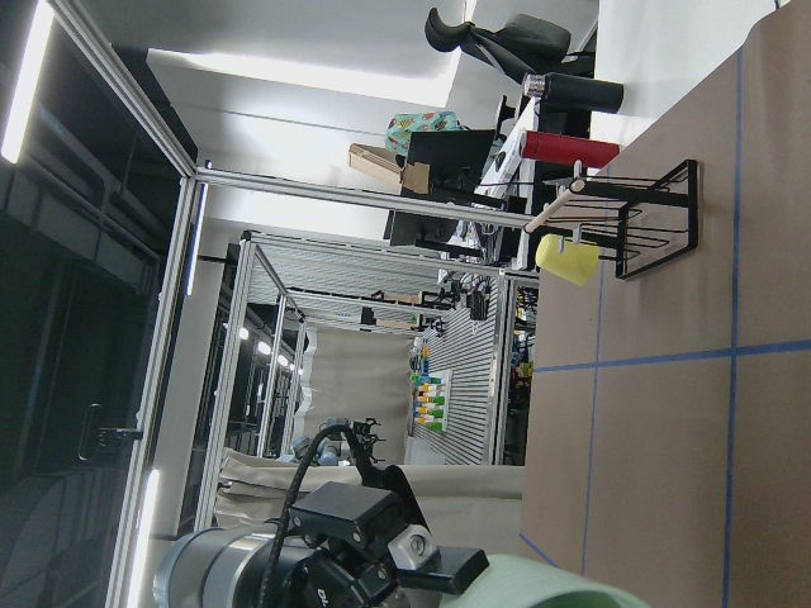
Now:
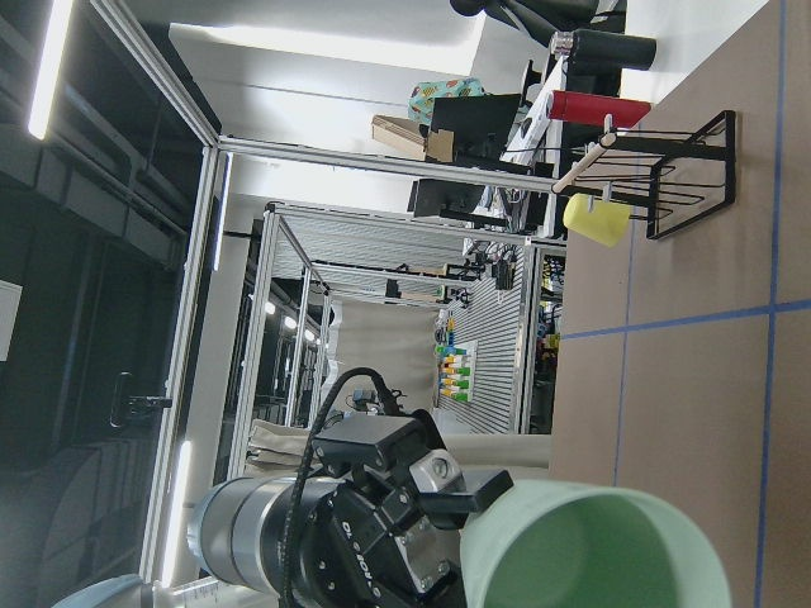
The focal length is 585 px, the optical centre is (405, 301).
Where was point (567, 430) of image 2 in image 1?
[539, 465]
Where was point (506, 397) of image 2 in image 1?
[480, 427]
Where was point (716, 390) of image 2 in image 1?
[682, 429]
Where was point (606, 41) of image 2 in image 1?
[576, 85]
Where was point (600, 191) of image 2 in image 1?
[570, 232]
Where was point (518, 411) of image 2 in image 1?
[492, 441]
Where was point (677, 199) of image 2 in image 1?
[643, 242]
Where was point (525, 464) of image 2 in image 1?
[498, 495]
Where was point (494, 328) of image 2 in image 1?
[469, 358]
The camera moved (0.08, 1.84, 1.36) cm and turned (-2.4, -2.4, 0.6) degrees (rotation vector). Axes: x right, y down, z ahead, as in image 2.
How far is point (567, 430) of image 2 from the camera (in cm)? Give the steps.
In image 1: (539, 465)
Lens distortion: small
With the camera's turn undone = (539, 465) rotated by (2.4, 2.4, -0.6) degrees = (565, 439)
Parallax in y = 439 - 430 = 9 px, too small to triangulate
Depth by eye: about 134.6 cm
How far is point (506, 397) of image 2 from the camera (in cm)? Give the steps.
In image 1: (480, 427)
Lens distortion: small
With the camera's turn undone = (480, 427) rotated by (2.4, 2.4, -0.6) degrees = (506, 401)
Parallax in y = 401 - 397 = 4 px, too small to triangulate
Depth by eye: about 219.8 cm
